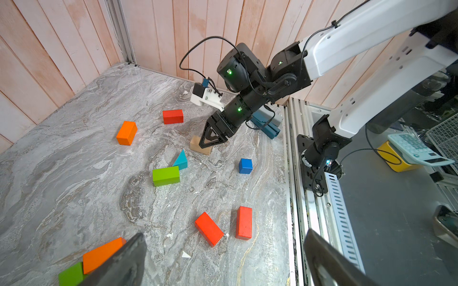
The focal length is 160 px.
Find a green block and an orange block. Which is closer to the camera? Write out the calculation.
Green block: pixel (166, 176), depth ≈ 37.6 cm
Orange block: pixel (94, 258), depth ≈ 27.1 cm
Comparison: 27.1 < 37.6
Answer: orange block
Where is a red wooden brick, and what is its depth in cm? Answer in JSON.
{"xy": [204, 222], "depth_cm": 33.4}
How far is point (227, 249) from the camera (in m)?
0.339
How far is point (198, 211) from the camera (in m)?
0.373
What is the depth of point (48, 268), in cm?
27.7
